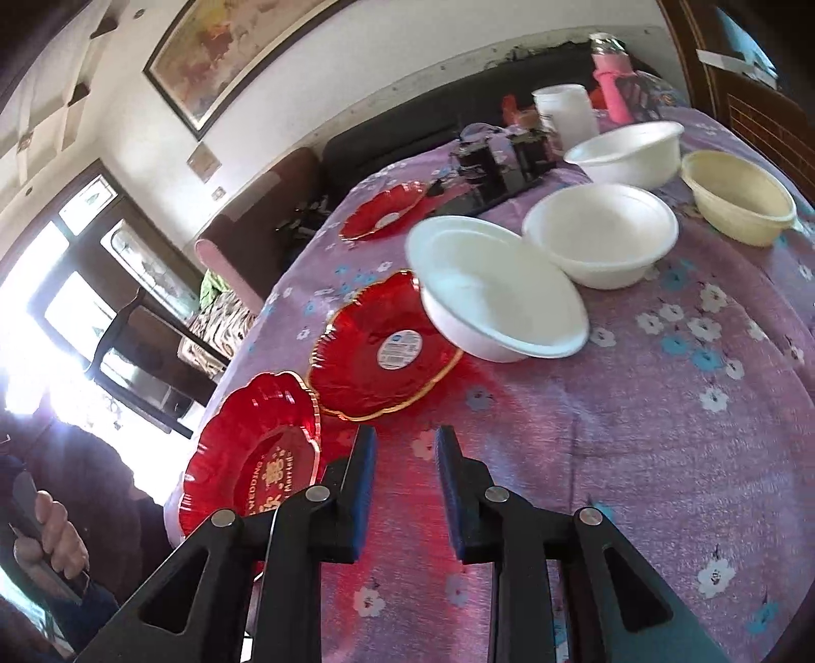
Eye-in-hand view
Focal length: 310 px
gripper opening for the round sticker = 5 cm
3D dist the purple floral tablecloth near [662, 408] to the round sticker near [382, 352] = 24 cm
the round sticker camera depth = 29 cm
